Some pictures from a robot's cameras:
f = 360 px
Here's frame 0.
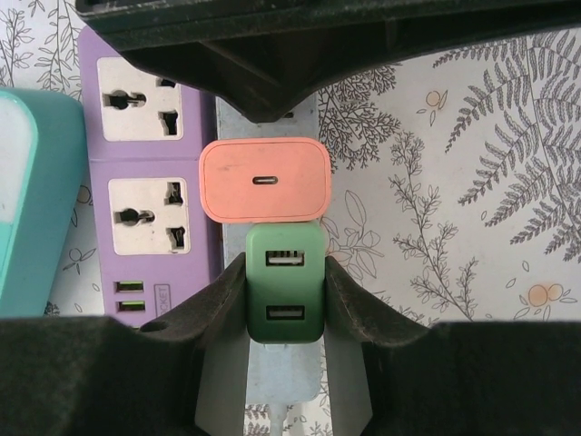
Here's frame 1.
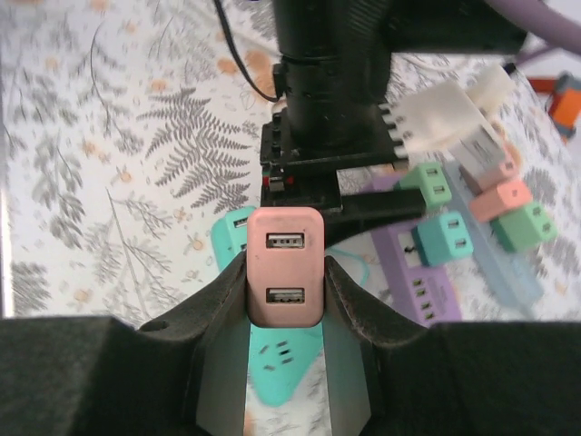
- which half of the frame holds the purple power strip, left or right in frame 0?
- Left.
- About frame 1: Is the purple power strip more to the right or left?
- Right.
